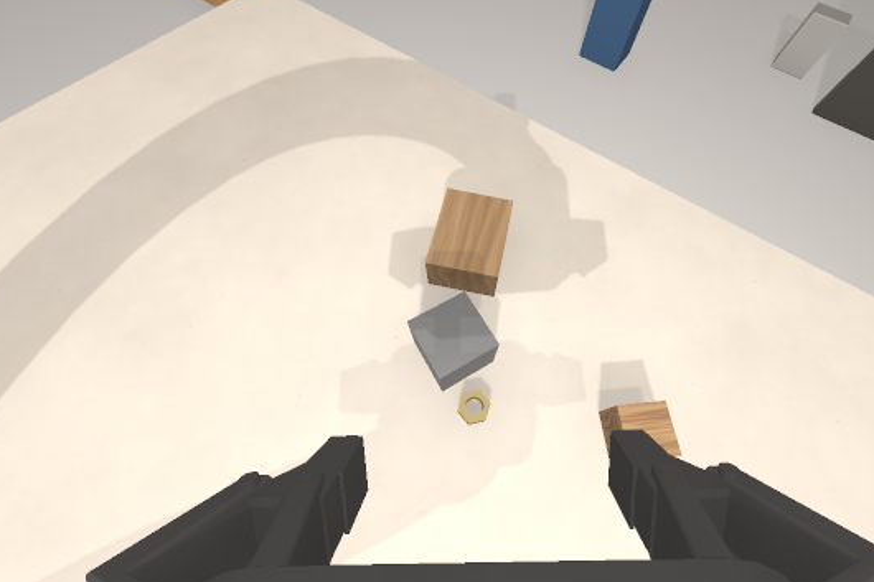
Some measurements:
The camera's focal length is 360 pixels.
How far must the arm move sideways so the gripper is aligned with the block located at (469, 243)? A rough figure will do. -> 0.01 m left
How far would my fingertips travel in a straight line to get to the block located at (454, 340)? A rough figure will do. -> 0.11 m
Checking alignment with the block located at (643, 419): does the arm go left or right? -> right
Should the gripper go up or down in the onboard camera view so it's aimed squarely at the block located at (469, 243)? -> up
